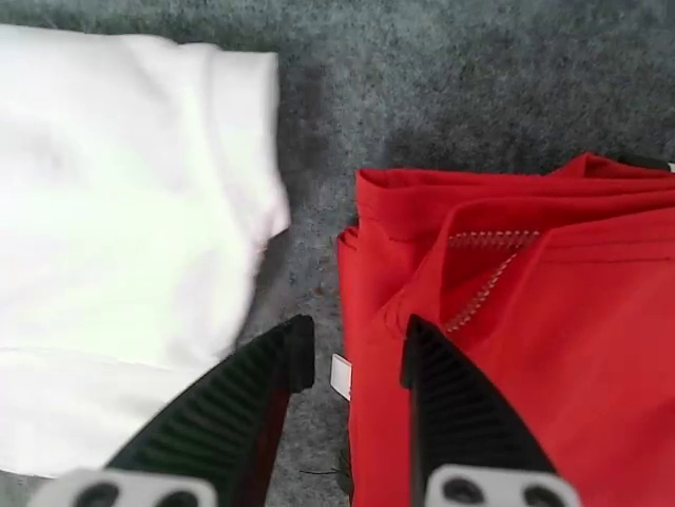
[request] Say how much deeper the point at x=311, y=224 sits than the point at x=544, y=285. Measure in cm. Tell me briefly.
[reply] by 2.8 cm
[request] Tell me the distance between the camera and the point at x=525, y=191. Measure in cm. Tell me briefly.
[reply] It's roughly 14.1 cm from the lens.
[request] Can you tell how far the point at x=548, y=487 is from the camera, in cm? Tell me briefly.
[reply] About 7.2 cm from the camera.
